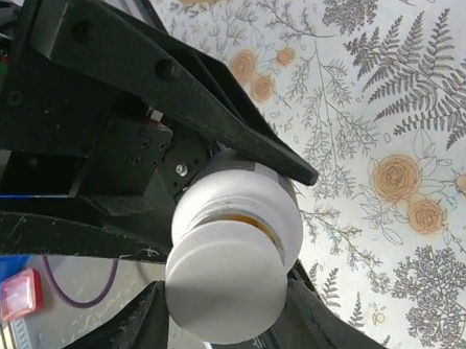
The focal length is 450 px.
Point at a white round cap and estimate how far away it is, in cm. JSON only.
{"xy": [226, 276], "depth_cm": 13.7}
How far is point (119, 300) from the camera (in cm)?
58.7
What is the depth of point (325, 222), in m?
0.414
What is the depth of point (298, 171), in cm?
19.3
